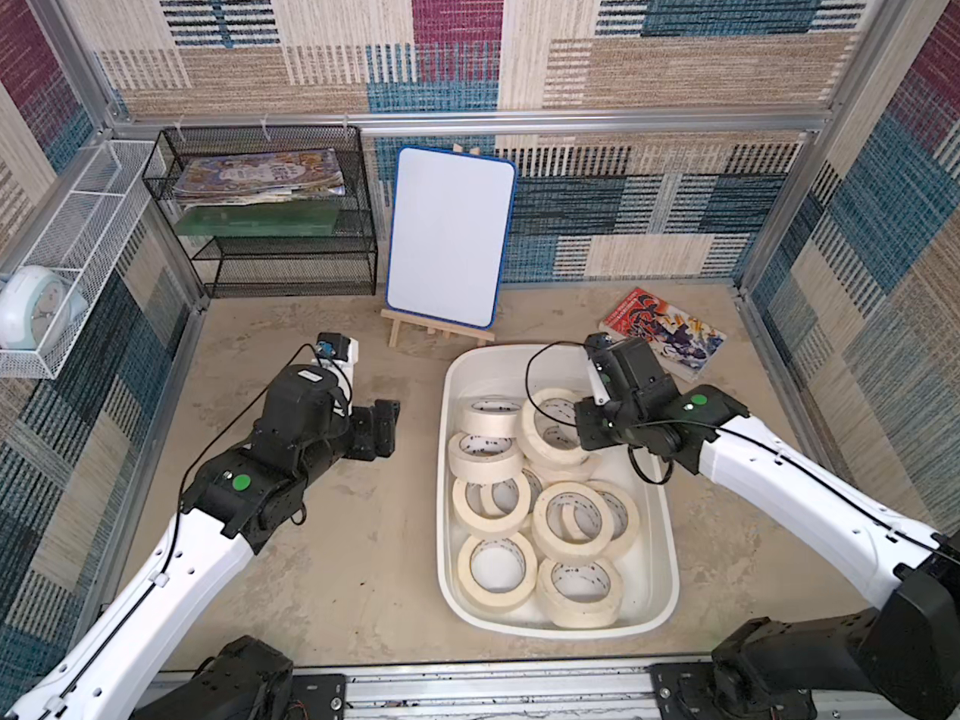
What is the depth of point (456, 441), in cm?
90.3
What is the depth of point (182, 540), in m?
0.469
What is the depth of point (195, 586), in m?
0.446
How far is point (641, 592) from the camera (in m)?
0.838
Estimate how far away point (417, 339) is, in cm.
115.2
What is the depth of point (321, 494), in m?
0.936
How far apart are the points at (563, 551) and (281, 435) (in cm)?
46.0
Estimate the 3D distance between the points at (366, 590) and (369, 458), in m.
0.300
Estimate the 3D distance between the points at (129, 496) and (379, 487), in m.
0.445
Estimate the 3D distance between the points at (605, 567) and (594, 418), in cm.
23.2
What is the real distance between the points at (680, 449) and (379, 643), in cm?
50.3
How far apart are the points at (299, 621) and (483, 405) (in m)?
0.425
